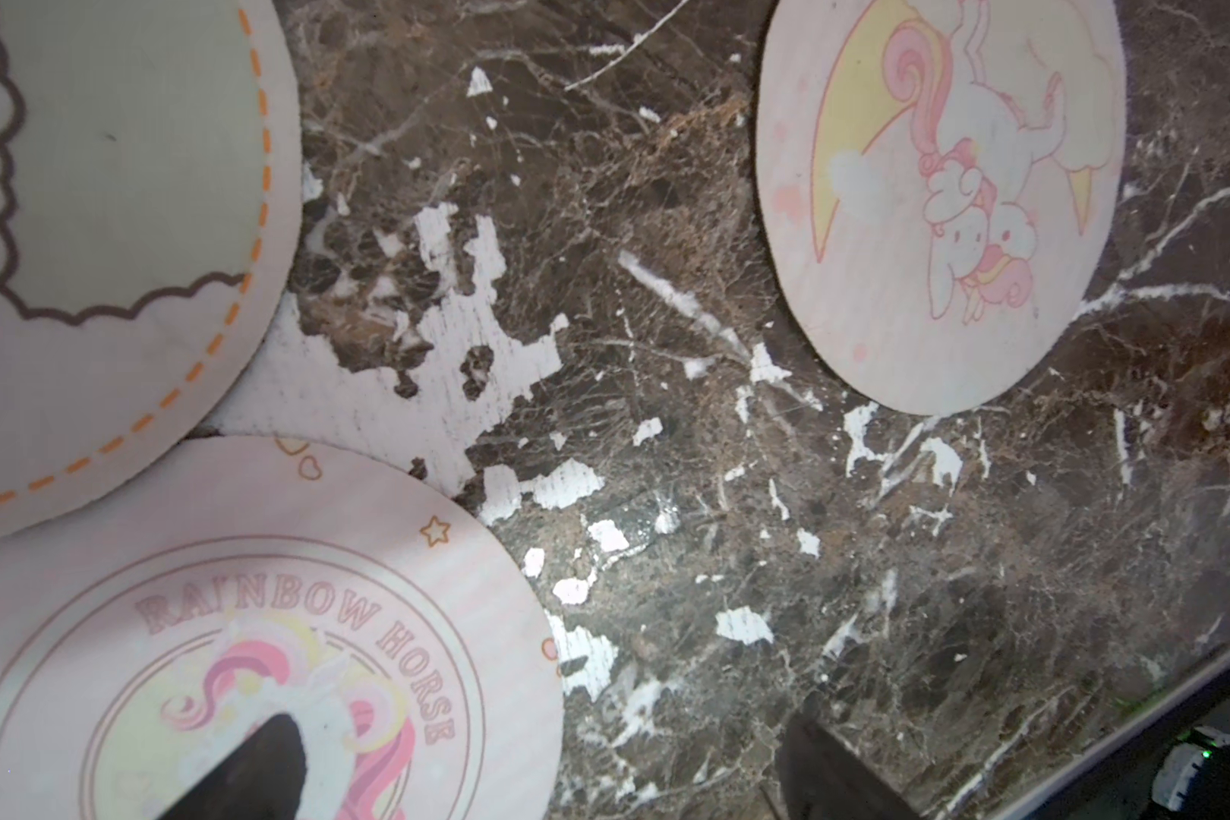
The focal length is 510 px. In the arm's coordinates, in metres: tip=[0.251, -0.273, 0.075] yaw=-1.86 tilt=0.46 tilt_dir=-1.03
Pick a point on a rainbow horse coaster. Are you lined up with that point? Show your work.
Rainbow horse coaster: pixel (941, 112)
Where the gripper would land: (477, 600)
Offset right in the image ≈ 0.169 m
Offset up in the image ≈ 0.148 m
Image right, in the arm's axes = (cos(yaw), sin(yaw)) = (cos(-1.86), sin(-1.86)) = (-0.285, -0.958)
Image up, in the arm's axes = (-sin(yaw), cos(yaw)) = (0.958, -0.285)
Move = offset right × image right + offset up × image up = 0.169 × (-0.285, -0.958) + 0.148 × (0.958, -0.285) = (0.094, -0.204) m
New position = tip + move = (0.251, -0.273) + (0.094, -0.204) = (0.345, -0.477) m
Length of the move = √(0.094² + (-0.204)²) = 0.225 m
Lined up (within 0.02 m)? 0.225 ≥ 0.02, so no
